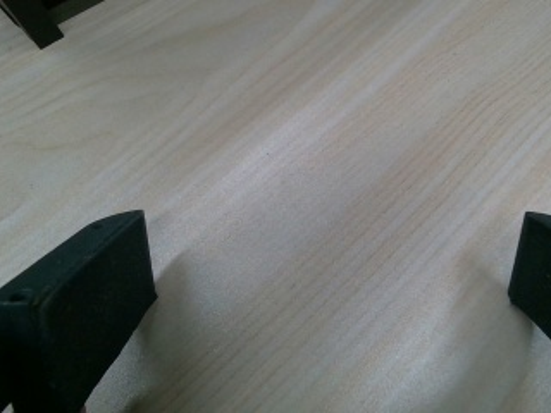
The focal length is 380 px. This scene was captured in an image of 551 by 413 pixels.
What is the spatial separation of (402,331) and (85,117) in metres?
0.167

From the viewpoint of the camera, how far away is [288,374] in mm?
123

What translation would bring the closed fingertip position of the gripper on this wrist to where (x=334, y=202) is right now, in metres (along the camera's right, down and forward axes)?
(0.008, -0.009, 0.039)

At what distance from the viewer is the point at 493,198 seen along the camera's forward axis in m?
0.148

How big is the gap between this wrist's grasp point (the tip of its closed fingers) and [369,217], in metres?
0.041

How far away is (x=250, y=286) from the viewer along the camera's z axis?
0.138 metres

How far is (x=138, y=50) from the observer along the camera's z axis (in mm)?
200

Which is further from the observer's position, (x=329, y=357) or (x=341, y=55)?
(x=341, y=55)

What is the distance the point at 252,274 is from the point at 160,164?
0.213 ft

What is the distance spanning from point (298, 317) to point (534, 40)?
0.629ft

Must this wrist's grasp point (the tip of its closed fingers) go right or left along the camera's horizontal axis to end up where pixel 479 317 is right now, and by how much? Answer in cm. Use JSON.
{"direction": "right", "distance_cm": 5.6}

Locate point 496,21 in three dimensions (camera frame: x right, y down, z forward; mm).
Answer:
(122, -102, 197)

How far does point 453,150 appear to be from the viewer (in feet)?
0.527

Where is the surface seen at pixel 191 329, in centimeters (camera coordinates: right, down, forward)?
(-2.9, 4.3, 13.1)

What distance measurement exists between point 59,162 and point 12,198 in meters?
0.023

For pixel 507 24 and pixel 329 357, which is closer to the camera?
pixel 329 357

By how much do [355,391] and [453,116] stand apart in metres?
0.128

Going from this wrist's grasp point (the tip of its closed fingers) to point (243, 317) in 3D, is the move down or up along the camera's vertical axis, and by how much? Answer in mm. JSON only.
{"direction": "down", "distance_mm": 32}

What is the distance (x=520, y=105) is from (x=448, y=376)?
0.130m

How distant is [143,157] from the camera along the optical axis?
0.168m

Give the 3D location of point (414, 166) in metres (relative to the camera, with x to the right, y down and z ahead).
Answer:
(0.060, -0.017, 0.158)

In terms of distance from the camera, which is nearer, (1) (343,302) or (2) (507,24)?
(1) (343,302)

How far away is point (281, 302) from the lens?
13.4 cm

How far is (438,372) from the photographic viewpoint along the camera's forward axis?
12.0 cm

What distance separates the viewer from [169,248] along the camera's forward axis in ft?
0.482
